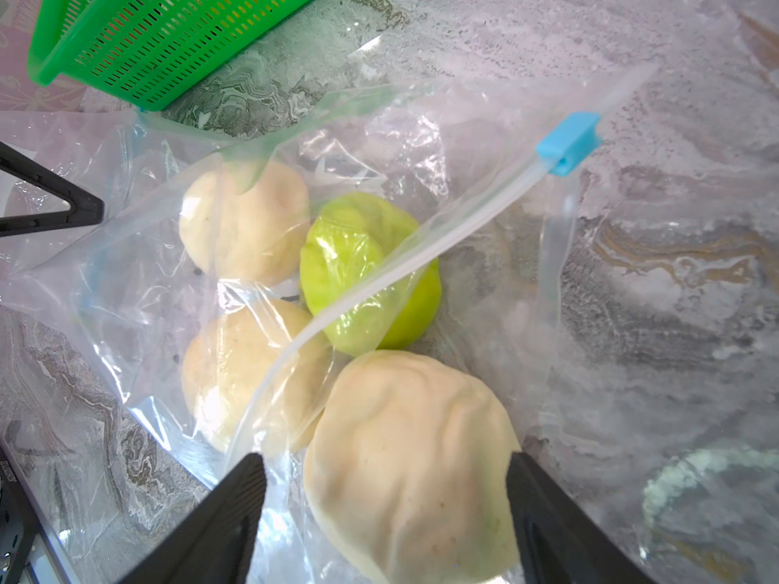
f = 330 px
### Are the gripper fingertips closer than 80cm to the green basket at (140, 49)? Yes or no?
yes

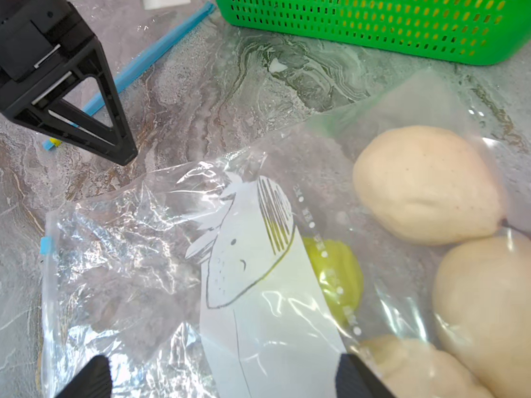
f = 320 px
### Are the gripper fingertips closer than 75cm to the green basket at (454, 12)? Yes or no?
yes

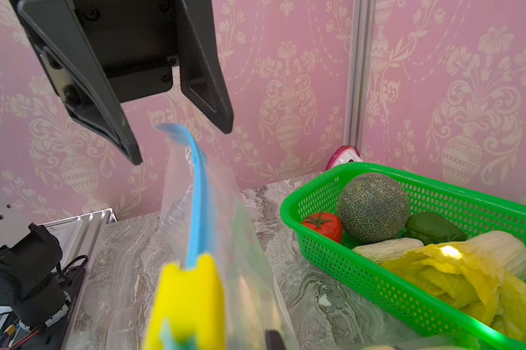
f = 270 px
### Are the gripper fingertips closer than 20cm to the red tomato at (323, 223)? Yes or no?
no

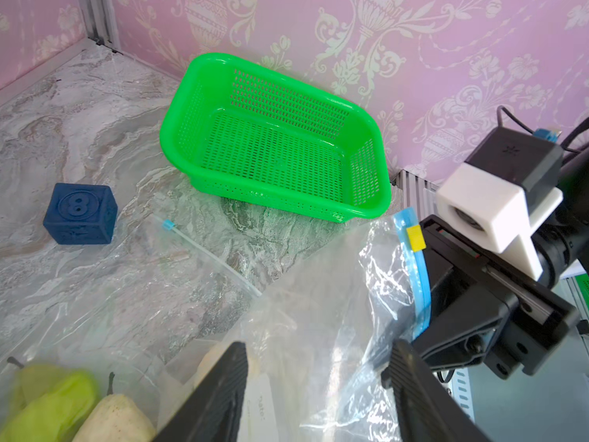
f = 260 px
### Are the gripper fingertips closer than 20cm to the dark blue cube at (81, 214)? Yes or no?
no

